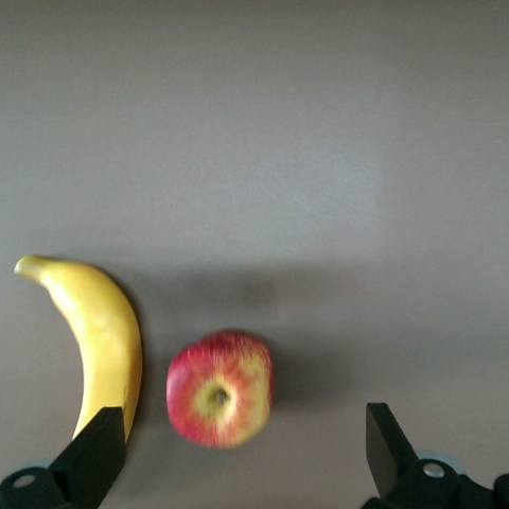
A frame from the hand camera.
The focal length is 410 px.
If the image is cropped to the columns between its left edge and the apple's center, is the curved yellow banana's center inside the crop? yes
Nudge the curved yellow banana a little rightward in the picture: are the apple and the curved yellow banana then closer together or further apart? closer together
